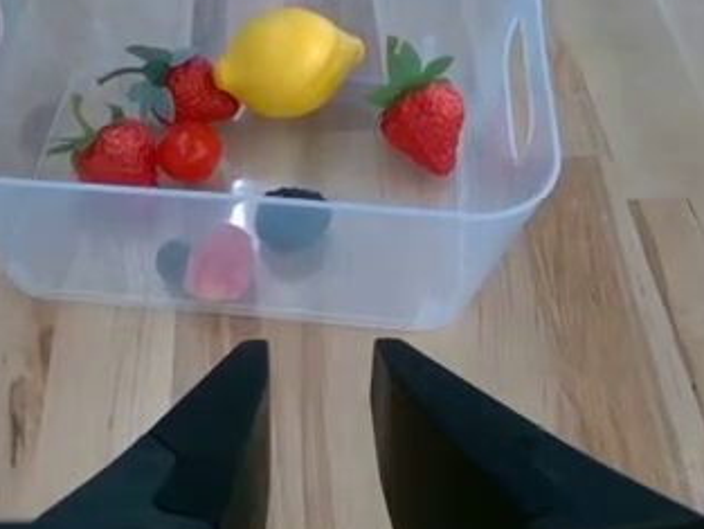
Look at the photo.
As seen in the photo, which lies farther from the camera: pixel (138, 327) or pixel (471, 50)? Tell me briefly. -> Pixel (471, 50) is more distant.
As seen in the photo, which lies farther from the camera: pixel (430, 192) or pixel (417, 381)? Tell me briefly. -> Pixel (430, 192) is more distant.
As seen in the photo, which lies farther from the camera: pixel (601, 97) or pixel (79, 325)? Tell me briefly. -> Pixel (601, 97) is more distant.
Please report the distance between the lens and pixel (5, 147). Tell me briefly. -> Depth: 0.283 m.
